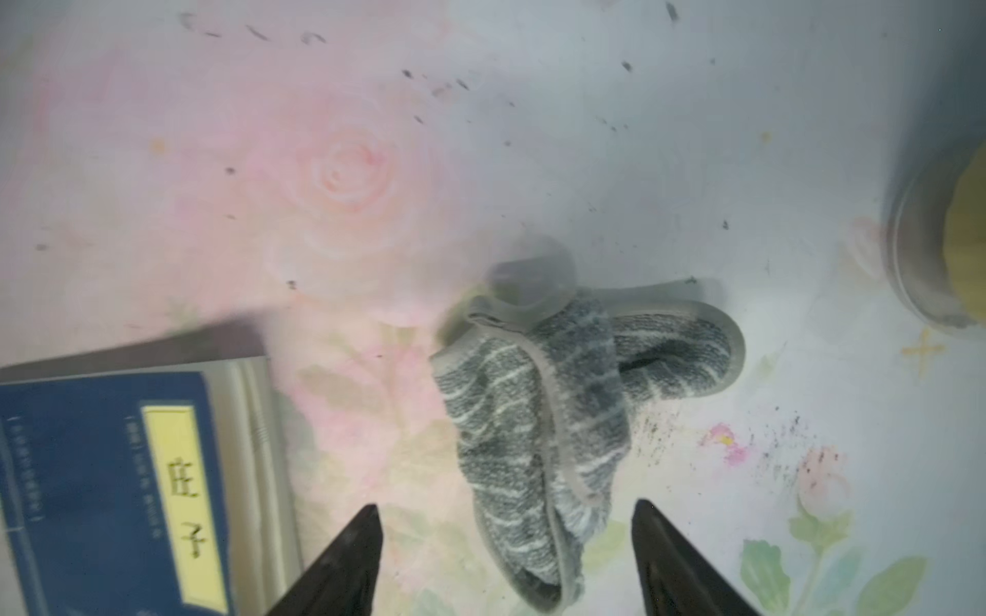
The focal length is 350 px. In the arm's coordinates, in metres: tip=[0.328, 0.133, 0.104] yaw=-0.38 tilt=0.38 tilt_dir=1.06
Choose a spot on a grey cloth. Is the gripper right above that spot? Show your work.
Grey cloth: at (546, 379)
Going straight down, the gripper lands at: (494, 408)
Error right in the image ≈ 0.021 m
Error up in the image ≈ 0.019 m
Image right, in the arm's axes = (cos(yaw), sin(yaw)) = (cos(-0.38), sin(-0.38)) = (0.929, -0.371)
Image up, in the arm's axes = (-sin(yaw), cos(yaw)) = (0.371, 0.929)
Move = error right × image right + error up × image up = 0.021 × (0.929, -0.371) + 0.019 × (0.371, 0.929) = (0.027, 0.010) m
Goal = tip + move = (0.328, 0.133) + (0.027, 0.010) = (0.355, 0.143) m
Distance to move = √(0.027² + 0.010²) = 0.029 m
Lined up (within 0.02 m)? 0.029 ≥ 0.02, so no
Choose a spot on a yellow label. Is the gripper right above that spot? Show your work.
Yellow label: at (169, 420)
Going straight down, the gripper lands at: (494, 408)
Error right in the image ≈ -0.146 m
Error up in the image ≈ 0.001 m
Image right, in the arm's axes = (cos(yaw), sin(yaw)) = (cos(-0.38), sin(-0.38)) = (0.929, -0.371)
Image up, in the arm's axes = (-sin(yaw), cos(yaw)) = (0.371, 0.929)
Move = error right × image right + error up × image up = -0.146 × (0.929, -0.371) + 0.001 × (0.371, 0.929) = (-0.135, 0.055) m
Goal = tip + move = (0.328, 0.133) + (-0.135, 0.055) = (0.193, 0.188) m
Distance to move = √((-0.135)² + 0.055²) = 0.146 m
Lined up (within 0.02 m)? 0.146 ≥ 0.02, so no
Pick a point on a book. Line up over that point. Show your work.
Book: at (149, 514)
Going straight down, the gripper lands at: (494, 408)
Error right in the image ≈ -0.163 m
Error up in the image ≈ -0.043 m
Image right, in the arm's axes = (cos(yaw), sin(yaw)) = (cos(-0.38), sin(-0.38)) = (0.929, -0.371)
Image up, in the arm's axes = (-sin(yaw), cos(yaw)) = (0.371, 0.929)
Move = error right × image right + error up × image up = -0.163 × (0.929, -0.371) + (-0.043) × (0.371, 0.929) = (-0.167, 0.021) m
Goal = tip + move = (0.328, 0.133) + (-0.167, 0.021) = (0.161, 0.154) m
Distance to move = √((-0.167)² + 0.021²) = 0.168 m
Lined up already (within 0.02 m)? 0.168 ≥ 0.02, so no
